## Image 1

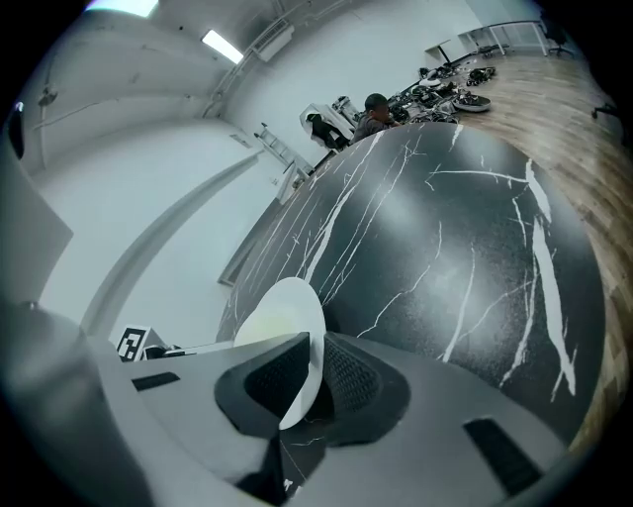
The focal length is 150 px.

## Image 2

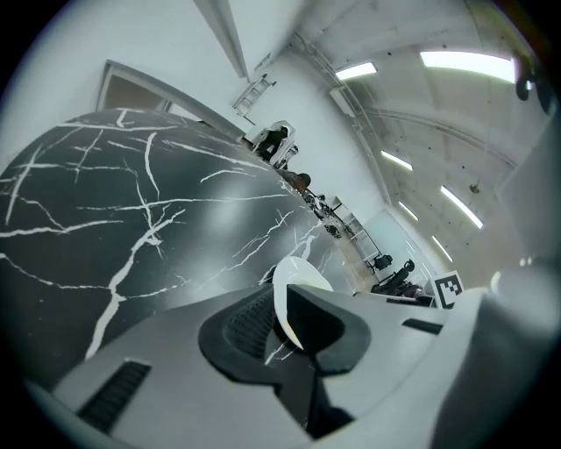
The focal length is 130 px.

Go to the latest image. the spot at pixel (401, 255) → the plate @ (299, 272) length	670.3cm
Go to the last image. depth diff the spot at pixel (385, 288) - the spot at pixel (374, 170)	-292.3cm
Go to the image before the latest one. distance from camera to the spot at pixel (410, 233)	11.3cm
